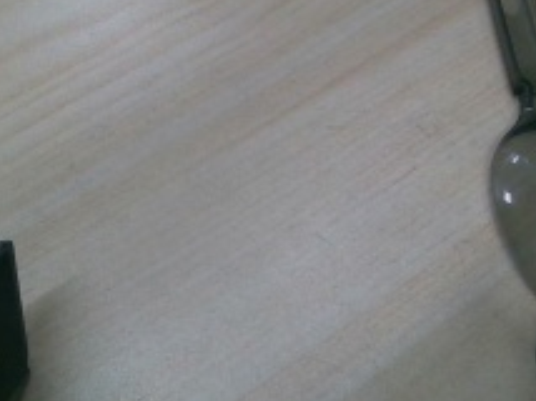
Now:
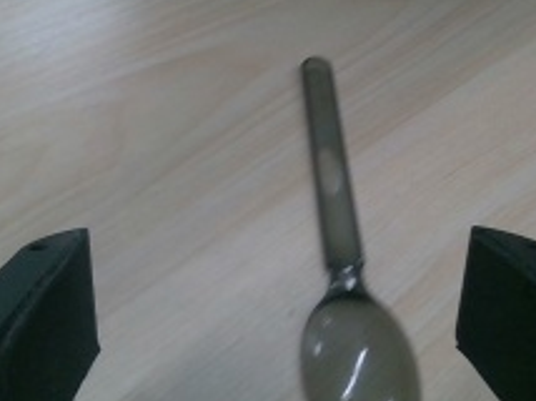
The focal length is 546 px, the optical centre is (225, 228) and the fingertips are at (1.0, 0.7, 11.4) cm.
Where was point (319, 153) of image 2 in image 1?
out of view
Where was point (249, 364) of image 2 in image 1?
[420, 199]
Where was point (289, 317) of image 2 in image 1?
[471, 146]
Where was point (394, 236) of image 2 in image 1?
out of view
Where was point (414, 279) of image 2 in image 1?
out of view
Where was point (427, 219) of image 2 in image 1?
out of view
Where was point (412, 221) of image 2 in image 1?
out of view
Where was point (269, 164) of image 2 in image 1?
out of view
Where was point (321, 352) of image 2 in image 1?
[513, 196]
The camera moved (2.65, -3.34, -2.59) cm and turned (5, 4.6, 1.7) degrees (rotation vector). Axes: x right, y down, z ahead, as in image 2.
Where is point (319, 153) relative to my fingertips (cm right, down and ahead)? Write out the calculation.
Match in image 1: out of view, so can't triangulate
Estimated depth ≈ 17.9 cm
Right of the camera = (x − centre x) × depth / focal length = (319 − 225) × 17.9 / 546 = 3.1 cm
Down from the camera = (y − centre y) × depth / focal length = (153 − 228) × 17.9 / 546 = -2.5 cm
Offset = (right, down, depth) − fingertips = (3.1, -2.5, 17.9) − (1.0, 0.7, 11.4) = (2.1, -3.2, 6.5) cm
Would closing now pinch that exact spot? no
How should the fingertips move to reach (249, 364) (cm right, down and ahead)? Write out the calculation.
Match in image 1: (420, 199)
Lens distortion: small
Corrected for the turn = (420, 199) rotated by (-5, -4.6, -1.7) degrees = (371, 242)
Parallax in x = 371 − 249 = 122 px
Pixels from centre = 371 − 225 = 146 px
Depth = (focal length × move right − pixels from centre × move ahead) / parallax = (546 × 2.65 − 146 × (-2.59)) / 122 = (1446.9 − (-378.14)) / 122 = 1825.04 / 122 = 15.0 cm
Right of the camera = (x − centre x) × depth / focal length = (249 − 225) × 15.0 / 546 = 0.7 cm
Down from the camera = (y − centre y) × depth / focal length = (364 − 228) × 15.0 / 546 = 3.7 cm
Offset = (right, down, depth) − fingertips = (0.7, 3.7, 15.0) − (1.0, 0.7, 11.4) = (-0.3, 3.0, 3.6) cm
Would closing now pinch that exact spot? no
